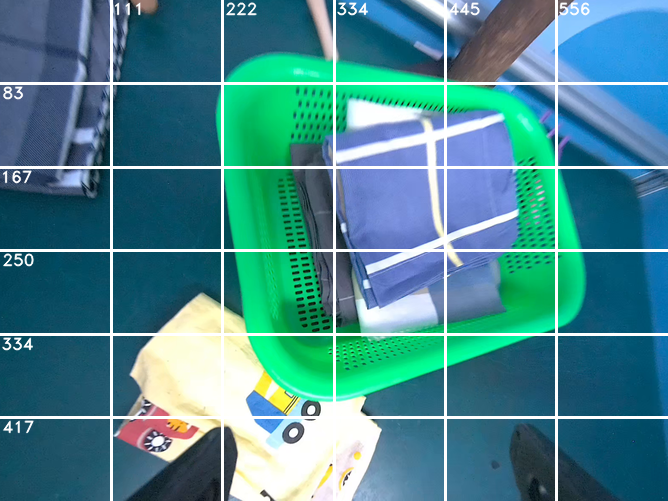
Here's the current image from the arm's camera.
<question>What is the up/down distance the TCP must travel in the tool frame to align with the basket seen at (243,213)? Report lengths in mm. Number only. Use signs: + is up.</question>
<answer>25</answer>
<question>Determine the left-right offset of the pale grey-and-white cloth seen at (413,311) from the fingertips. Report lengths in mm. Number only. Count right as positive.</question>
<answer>37</answer>
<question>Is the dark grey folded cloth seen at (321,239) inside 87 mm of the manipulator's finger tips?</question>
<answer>No</answer>
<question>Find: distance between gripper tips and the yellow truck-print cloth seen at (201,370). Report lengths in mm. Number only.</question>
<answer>207</answer>
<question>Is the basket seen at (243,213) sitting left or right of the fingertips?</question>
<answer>left</answer>
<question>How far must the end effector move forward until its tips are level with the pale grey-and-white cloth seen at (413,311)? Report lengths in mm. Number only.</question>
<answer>165</answer>
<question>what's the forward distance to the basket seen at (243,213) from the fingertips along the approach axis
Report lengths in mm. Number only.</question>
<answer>120</answer>
